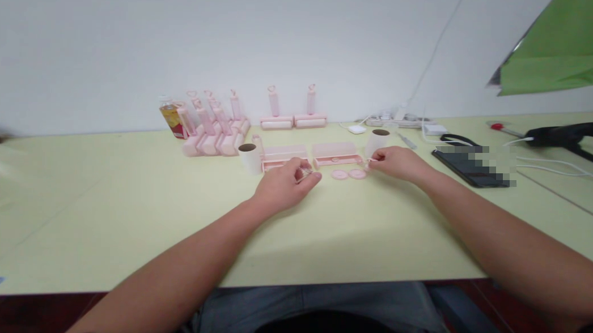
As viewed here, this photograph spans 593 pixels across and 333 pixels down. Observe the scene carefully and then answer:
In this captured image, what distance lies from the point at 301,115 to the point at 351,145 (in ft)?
0.782

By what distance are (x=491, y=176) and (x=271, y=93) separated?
2.038ft

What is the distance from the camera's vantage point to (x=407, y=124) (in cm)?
65.0

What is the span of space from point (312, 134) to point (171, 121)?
460 mm

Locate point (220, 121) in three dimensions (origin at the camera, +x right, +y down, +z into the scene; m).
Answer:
(-0.214, -0.170, 0.502)

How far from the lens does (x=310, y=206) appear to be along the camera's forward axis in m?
0.385

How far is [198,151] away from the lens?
0.514m

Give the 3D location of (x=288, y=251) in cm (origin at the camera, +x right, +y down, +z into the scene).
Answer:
(-1.3, 17.8, 30.9)

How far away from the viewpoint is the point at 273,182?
0.941ft

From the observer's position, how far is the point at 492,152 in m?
0.537

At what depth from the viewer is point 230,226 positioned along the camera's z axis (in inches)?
10.28

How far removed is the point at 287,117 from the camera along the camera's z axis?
2.079 feet

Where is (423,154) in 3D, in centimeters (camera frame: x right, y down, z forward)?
(34.5, -4.3, 51.7)

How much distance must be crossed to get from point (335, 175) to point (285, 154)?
149 millimetres

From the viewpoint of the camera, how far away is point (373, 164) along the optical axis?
400 mm

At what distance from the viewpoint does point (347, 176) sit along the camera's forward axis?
0.445 m
